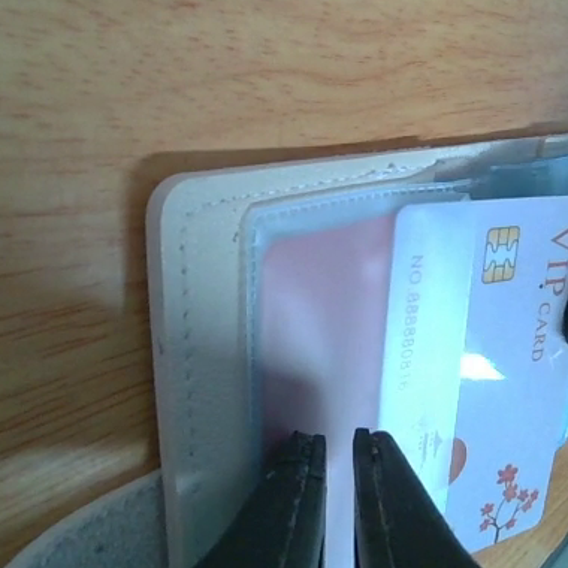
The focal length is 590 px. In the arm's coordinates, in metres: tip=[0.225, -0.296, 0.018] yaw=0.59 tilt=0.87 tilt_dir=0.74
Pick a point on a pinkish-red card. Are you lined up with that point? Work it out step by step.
Pinkish-red card: pixel (313, 307)
Going straight down, the gripper lands at: (325, 455)
Gap right in the image ~ -0.001 m
Gap up in the image ~ 0.027 m
Image right, in the arm's axes = (cos(yaw), sin(yaw)) = (cos(0.59), sin(0.59)) = (0.831, 0.556)
Image up, in the arm's axes = (-sin(yaw), cos(yaw)) = (-0.556, 0.831)
Move = gap right * image right + gap up * image up = -0.001 * (0.831, 0.556) + 0.027 * (-0.556, 0.831) = (-0.016, 0.022) m
Goal = tip + move = (0.225, -0.296) + (-0.016, 0.022) = (0.209, -0.274) m
Distance to move = sqrt((-0.016)**2 + 0.022**2) = 0.027 m
Lined up (within 0.02 m)? 0.027 >= 0.02, so no
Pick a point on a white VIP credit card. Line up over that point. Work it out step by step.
White VIP credit card: pixel (492, 352)
Going straight down, the gripper lands at: (325, 455)
Gap right in the image ~ 0.042 m
Gap up in the image ~ 0.005 m
Image right, in the arm's axes = (cos(yaw), sin(yaw)) = (cos(0.59), sin(0.59)) = (0.831, 0.556)
Image up, in the arm's axes = (-sin(yaw), cos(yaw)) = (-0.556, 0.831)
Move = gap right * image right + gap up * image up = 0.042 * (0.831, 0.556) + 0.005 * (-0.556, 0.831) = (0.032, 0.028) m
Goal = tip + move = (0.225, -0.296) + (0.032, 0.028) = (0.257, -0.268) m
Distance to move = sqrt(0.032**2 + 0.028**2) = 0.043 m
Lined up before moving (within 0.02 m)? 0.043 >= 0.02, so no
